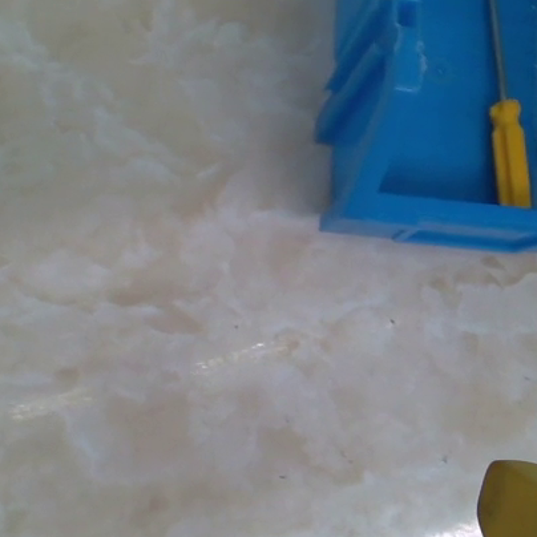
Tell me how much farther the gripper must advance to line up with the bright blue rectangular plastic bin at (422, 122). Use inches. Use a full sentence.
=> Ignoring sideways offset, the bright blue rectangular plastic bin at (422, 122) is ahead of the fingertips along the approach axis by 10.3 in.
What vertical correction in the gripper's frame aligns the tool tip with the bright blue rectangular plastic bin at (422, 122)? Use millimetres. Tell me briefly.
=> It's 26 mm up in the gripper's frame.
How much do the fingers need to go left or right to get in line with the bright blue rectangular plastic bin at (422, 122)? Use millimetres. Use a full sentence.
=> With respect to the gripper tips, the lateral displacement of the bright blue rectangular plastic bin at (422, 122) is 122 mm right.
